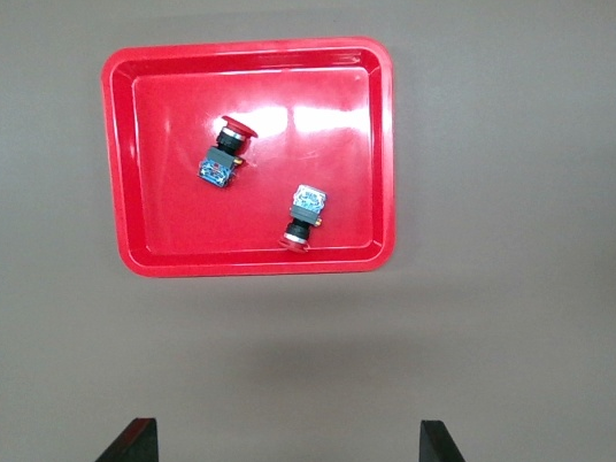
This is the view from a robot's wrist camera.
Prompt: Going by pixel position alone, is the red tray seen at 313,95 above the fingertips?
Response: yes

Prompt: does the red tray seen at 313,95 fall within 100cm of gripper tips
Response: yes

